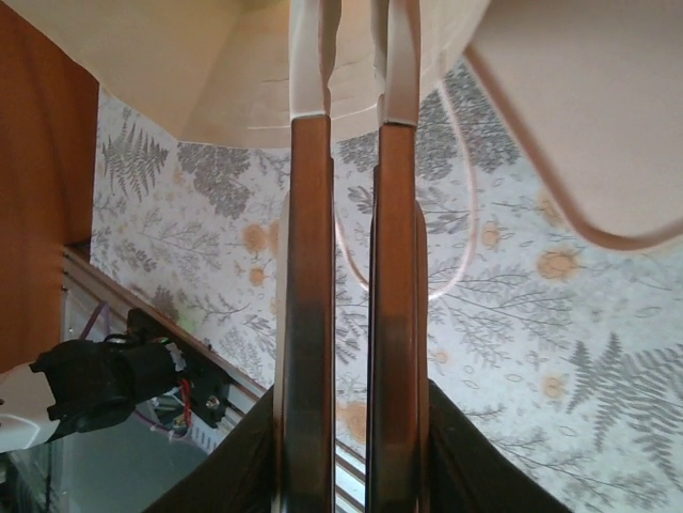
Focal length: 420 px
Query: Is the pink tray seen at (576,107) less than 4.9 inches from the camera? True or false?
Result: false
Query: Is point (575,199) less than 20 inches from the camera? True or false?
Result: true
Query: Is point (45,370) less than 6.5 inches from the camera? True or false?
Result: false
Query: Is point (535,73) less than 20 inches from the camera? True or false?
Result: true
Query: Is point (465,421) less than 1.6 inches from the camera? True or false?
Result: false
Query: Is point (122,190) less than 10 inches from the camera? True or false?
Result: false
